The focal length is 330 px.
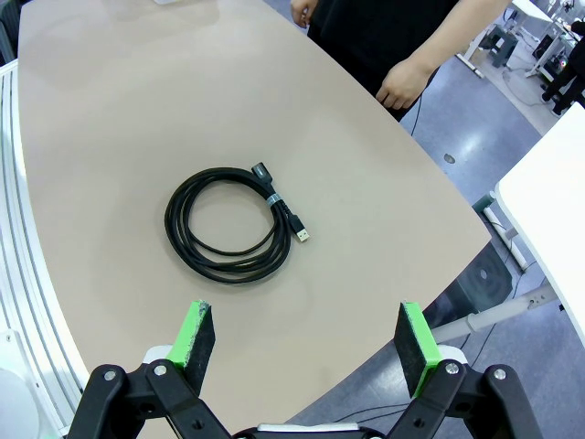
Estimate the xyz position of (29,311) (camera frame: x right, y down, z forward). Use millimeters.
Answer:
(-317, 101, 296)

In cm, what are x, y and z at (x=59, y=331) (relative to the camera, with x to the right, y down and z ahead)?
(-26.8, 11.9, 29.9)

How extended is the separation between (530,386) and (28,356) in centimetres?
198.6

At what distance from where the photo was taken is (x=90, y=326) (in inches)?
12.28

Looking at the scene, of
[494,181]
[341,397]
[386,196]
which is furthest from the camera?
[494,181]

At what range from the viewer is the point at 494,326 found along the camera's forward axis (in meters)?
1.392

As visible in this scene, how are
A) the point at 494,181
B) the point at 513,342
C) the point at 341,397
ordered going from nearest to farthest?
the point at 341,397 < the point at 513,342 < the point at 494,181

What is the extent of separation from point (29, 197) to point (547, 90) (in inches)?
167.12

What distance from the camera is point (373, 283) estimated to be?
0.411 meters

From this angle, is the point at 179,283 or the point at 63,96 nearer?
the point at 179,283

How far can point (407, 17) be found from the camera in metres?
0.597

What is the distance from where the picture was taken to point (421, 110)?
204.6 centimetres

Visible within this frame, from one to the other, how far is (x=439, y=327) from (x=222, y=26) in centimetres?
109.2

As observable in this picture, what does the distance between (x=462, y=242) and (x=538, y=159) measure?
1.452ft

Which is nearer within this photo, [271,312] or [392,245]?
[271,312]

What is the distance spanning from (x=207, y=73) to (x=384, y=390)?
1246 millimetres

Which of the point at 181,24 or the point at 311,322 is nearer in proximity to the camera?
the point at 311,322

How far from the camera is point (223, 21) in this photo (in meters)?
0.611

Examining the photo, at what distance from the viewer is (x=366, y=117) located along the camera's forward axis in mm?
548

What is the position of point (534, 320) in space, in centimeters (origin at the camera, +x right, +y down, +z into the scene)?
(135.4, 52.4, 146.1)

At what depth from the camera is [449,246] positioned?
0.465m

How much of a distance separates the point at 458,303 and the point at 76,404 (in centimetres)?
108.4

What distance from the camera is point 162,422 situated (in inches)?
11.28
